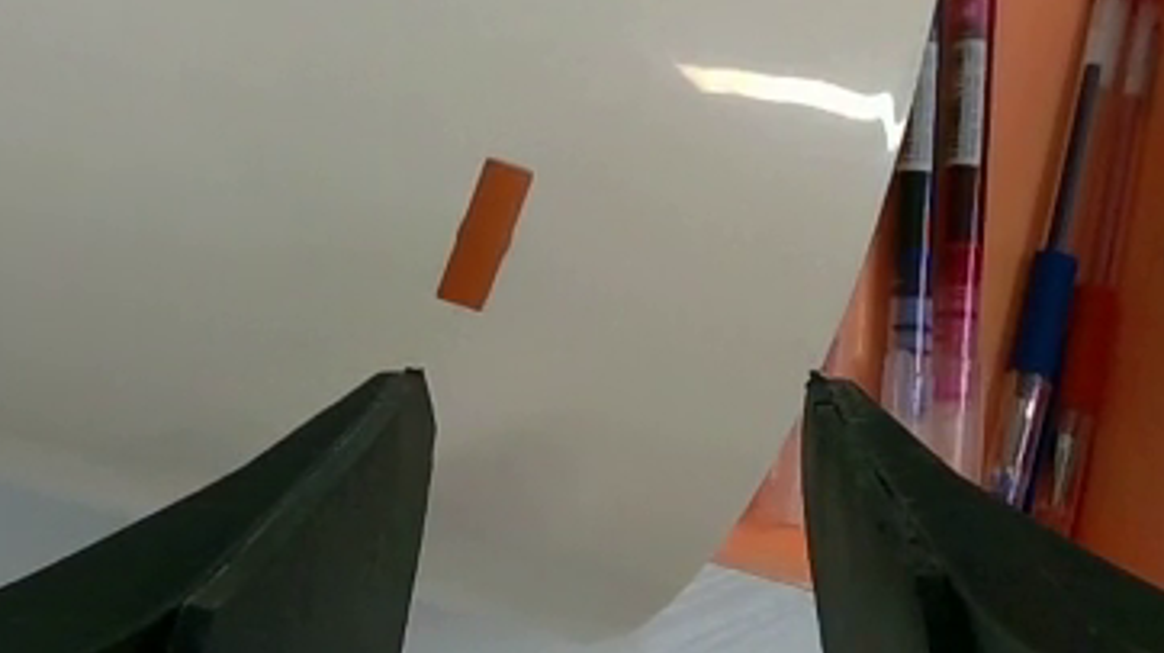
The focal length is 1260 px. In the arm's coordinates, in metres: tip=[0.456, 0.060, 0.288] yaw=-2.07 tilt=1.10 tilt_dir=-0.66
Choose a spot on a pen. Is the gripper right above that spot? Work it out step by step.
Pen: pixel (1053, 278)
Going straight down, the gripper lands at: (522, 430)
Error right in the picture ≈ 0.132 m
Error up in the picture ≈ 0.039 m
Picture right, in the arm's axes = (cos(yaw), sin(yaw)) = (cos(-2.07), sin(-2.07)) = (-0.479, -0.878)
Picture up, in the arm's axes = (-sin(yaw), cos(yaw)) = (0.878, -0.479)
Move = error right × picture right + error up × picture up = 0.132 × (-0.479, -0.878) + 0.039 × (0.878, -0.479) = (-0.029, -0.135) m
New position = tip + move = (0.456, 0.060) + (-0.029, -0.135) = (0.427, -0.075) m
Length of the move = √((-0.029)² + (-0.135)²) = 0.138 m
Lined up (within 0.02 m)? 0.138 ≥ 0.02, so no
